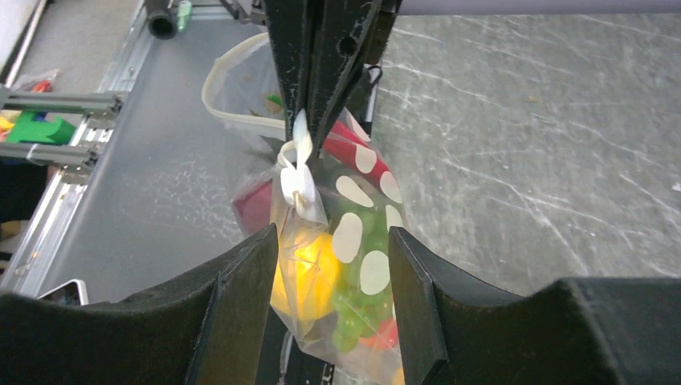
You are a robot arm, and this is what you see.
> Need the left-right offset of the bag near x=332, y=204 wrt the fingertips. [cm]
Left: 0.3 cm
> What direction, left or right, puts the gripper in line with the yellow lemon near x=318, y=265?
Left
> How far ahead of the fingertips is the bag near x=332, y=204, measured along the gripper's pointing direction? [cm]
4.6 cm
